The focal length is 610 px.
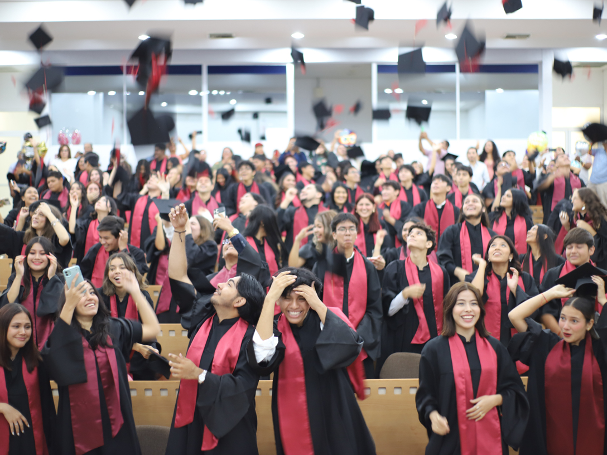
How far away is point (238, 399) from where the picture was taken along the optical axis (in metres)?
2.51

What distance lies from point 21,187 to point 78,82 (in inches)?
222

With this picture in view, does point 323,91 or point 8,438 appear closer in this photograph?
point 8,438

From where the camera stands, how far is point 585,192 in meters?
5.02

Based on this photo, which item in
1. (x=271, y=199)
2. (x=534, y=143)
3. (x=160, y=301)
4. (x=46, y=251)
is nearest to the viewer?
(x=46, y=251)

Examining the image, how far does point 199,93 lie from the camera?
45.6 ft

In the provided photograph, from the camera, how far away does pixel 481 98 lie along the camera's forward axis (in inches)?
546

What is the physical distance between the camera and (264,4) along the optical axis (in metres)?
11.1

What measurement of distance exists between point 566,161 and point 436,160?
8.63 ft

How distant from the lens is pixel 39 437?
9.13 feet

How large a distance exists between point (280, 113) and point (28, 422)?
38.3ft

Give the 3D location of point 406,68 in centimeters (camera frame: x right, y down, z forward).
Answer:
(137, -210, 799)

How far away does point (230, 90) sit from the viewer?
13.9 m

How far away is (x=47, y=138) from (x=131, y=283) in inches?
469

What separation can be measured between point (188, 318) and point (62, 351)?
822 mm

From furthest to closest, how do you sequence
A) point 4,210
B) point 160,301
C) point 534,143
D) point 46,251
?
1. point 4,210
2. point 534,143
3. point 160,301
4. point 46,251

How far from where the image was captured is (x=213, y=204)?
271 inches

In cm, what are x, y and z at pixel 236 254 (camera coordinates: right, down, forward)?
(-43, 17, 387)

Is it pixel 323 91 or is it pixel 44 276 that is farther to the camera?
pixel 323 91

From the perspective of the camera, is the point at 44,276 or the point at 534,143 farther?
the point at 534,143

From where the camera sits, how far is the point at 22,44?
42.2ft

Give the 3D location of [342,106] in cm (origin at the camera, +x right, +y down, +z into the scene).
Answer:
(100, -308, 1543)

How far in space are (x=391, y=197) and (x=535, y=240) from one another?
2392 millimetres
